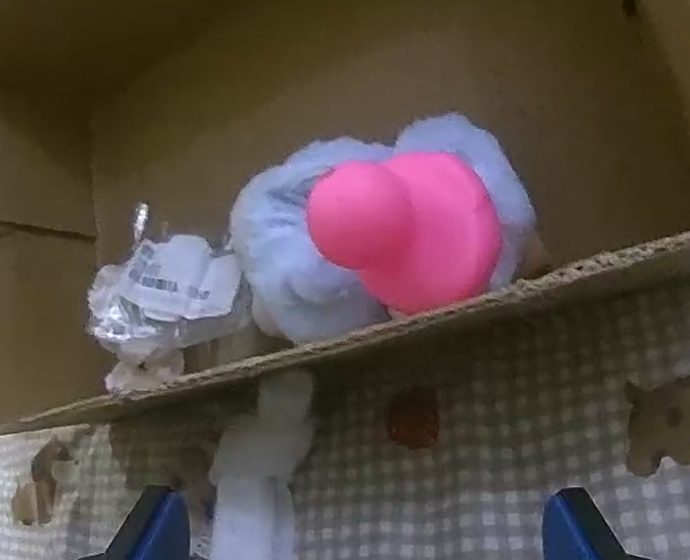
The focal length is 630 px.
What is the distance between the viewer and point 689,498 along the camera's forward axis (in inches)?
5.40

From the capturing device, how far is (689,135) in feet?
0.568

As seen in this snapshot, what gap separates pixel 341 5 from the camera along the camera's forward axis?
256mm

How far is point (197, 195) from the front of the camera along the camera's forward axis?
0.284m

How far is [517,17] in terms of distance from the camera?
21.8 cm

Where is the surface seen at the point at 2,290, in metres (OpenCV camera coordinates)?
(-0.156, 0.002, 0.257)

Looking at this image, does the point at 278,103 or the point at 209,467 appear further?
the point at 278,103

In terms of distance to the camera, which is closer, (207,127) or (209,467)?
(209,467)

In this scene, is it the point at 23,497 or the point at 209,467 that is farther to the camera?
the point at 23,497

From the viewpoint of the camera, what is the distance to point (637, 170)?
190 millimetres

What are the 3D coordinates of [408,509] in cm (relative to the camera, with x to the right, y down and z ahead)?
(2.0, 7.2, 18.8)

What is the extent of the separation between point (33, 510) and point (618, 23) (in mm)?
350

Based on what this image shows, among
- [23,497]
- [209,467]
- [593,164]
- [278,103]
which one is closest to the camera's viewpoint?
[593,164]

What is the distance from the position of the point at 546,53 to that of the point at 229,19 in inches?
6.09

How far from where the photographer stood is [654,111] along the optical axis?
0.188 meters

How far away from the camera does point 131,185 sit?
1.011ft

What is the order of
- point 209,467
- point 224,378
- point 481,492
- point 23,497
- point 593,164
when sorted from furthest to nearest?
point 23,497 > point 209,467 > point 593,164 > point 481,492 > point 224,378

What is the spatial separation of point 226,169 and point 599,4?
0.171 m

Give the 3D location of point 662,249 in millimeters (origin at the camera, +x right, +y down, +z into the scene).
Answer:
(56, -6, 102)

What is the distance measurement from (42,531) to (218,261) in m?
0.167

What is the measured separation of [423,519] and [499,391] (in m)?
0.047

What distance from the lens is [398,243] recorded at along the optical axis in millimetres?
157

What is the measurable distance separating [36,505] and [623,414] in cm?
28.1
